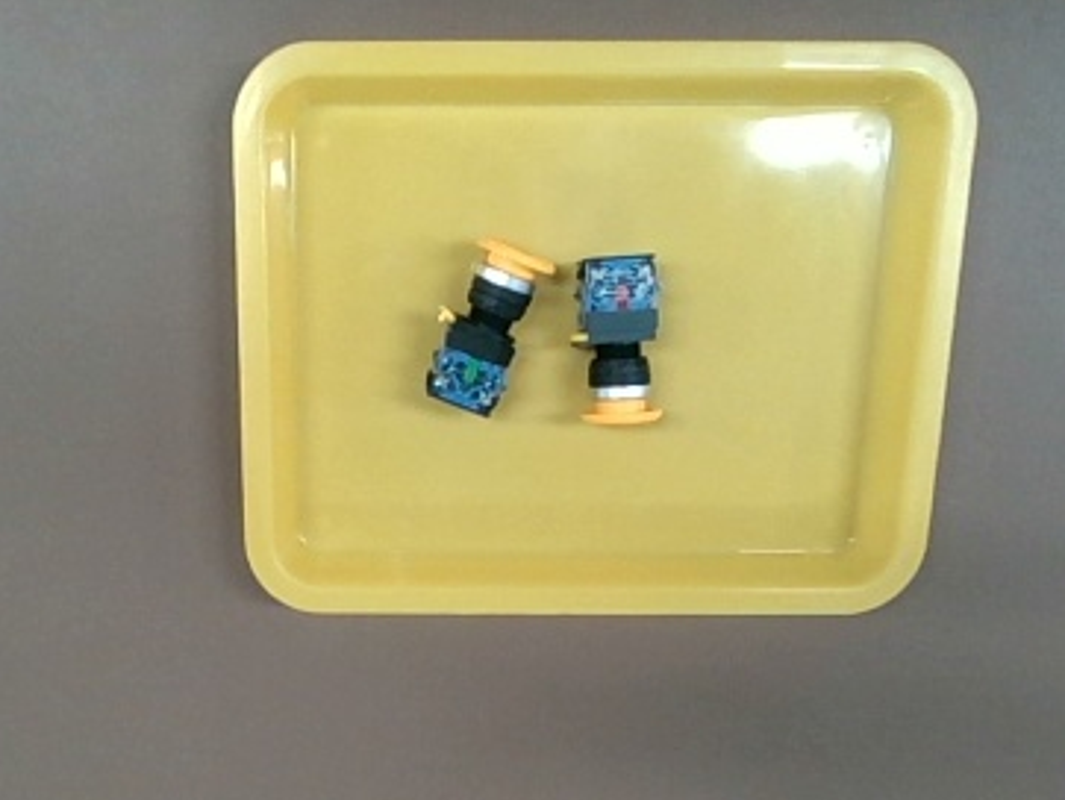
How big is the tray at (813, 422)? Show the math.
True span ≈ 33.5 cm
Edge pixels: (239, 329), (954, 329)
Span in pixels = 954 - 239 = 715 px
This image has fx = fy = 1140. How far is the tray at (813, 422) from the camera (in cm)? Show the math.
Depth = focal length · true span / span in pixels = 1140 · 33.5 / 715 = 53.4 cm
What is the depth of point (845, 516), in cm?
57.7
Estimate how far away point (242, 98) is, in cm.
50.7
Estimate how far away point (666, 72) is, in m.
0.508
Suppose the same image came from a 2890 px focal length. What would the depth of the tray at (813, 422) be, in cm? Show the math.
Depth = focal length · true span / span in pixels = 2890 · 33.5 / 715 = 135.4 cm
